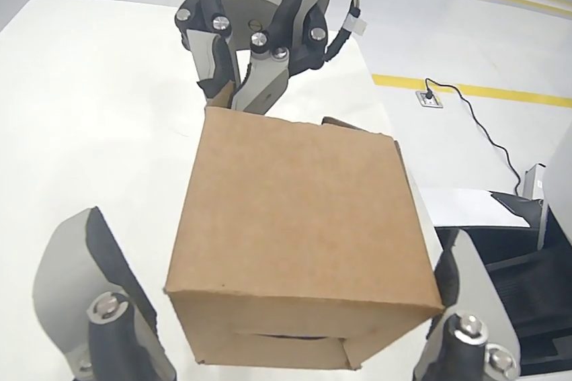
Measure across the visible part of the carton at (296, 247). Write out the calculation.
Physical size ≈ 7.4 cm
Edge pixels: (177, 232), (431, 265)
Size in pixels = √((431 − 177)² + (265 − 232)²) = 256 px
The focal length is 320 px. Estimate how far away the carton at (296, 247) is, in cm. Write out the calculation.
Depth = focal length × physical size ÷ size in pixels = 320 × 7.4 ÷ 256 = 9.2 cm
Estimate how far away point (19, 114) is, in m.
0.371
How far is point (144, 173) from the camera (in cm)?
35.4
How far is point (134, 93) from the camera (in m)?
0.427
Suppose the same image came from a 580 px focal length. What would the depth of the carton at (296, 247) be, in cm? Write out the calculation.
Depth = focal length × physical size ÷ size in pixels = 580 × 7.4 ÷ 256 = 16.8 cm
